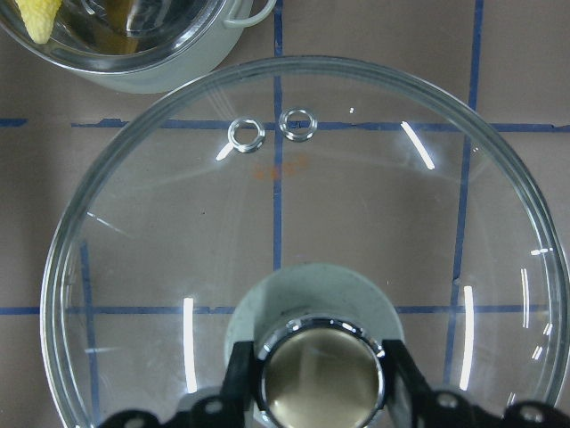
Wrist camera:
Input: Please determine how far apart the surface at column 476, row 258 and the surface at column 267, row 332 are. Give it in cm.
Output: A string stretched from the surface at column 476, row 258 to the surface at column 267, row 332 would measure 46.3 centimetres.
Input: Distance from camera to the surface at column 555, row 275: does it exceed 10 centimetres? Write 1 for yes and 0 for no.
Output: 1
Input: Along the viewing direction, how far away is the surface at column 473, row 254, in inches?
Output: Seen from the camera, the surface at column 473, row 254 lies at a depth of 21.2 inches.
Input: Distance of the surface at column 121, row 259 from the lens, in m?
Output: Along the camera's viewing axis, the surface at column 121, row 259 is 0.515 metres out.
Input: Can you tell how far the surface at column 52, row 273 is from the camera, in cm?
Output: The surface at column 52, row 273 appears at a camera distance of 19.3 centimetres.
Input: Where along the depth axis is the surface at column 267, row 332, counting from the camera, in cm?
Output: In camera coordinates, the surface at column 267, row 332 has a depth of 15.0 centimetres.
